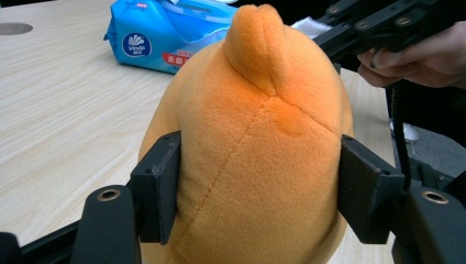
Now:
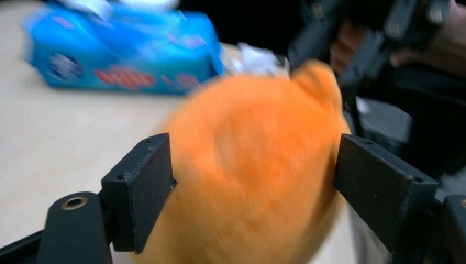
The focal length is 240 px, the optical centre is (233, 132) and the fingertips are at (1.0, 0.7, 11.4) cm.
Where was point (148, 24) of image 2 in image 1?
[213, 13]
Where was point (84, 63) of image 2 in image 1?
[154, 44]
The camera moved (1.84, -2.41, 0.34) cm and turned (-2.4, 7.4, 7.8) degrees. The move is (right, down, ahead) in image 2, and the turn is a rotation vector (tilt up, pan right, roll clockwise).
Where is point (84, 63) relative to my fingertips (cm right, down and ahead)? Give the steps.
In image 1: (154, 44)
Lens distortion: small
With the camera's turn undone = (154, 44) rotated by (2.4, -7.4, -7.8) degrees = (103, 42)
Parallax in y = 42 - 63 = -21 px
Pixels from centre = 42 - 132 = -90 px
Depth = (focal length · move down - pixels from centre · move ahead) / parallax = (240 · (-2.41) - (-90) · 0.34) / (-21) = (-578.4 - (-30.6)) / (-21) = -547.8 / (-21) = 26.1 cm
Right of the camera ≈ -16.5 cm
Down from the camera ≈ -7.6 cm
From the fingertips = (right, down, depth) - fingertips = (-16.5, -7.6, 26.1) - (1.0, 0.7, 11.4) = (-17.5, -8.3, 14.7) cm
Between the fingers? no
